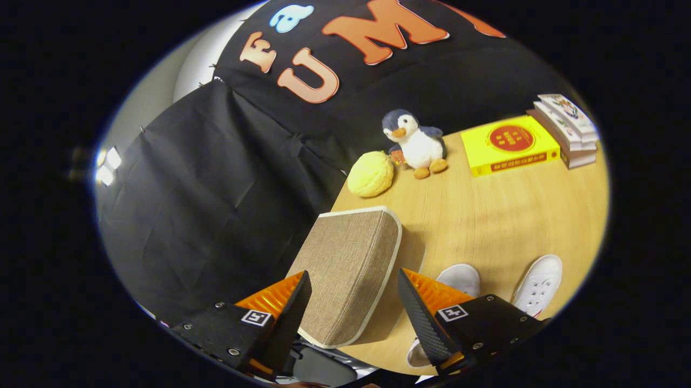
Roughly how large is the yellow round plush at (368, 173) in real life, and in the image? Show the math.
Actual size ≈ 14.3 cm
Opposite edges: (355, 162), (388, 189)
Size in pixels = √((388 − 355)² + (189 − 162)²) = 43 px
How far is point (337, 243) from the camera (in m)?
0.30
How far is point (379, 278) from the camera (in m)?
0.24
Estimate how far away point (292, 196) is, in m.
0.97
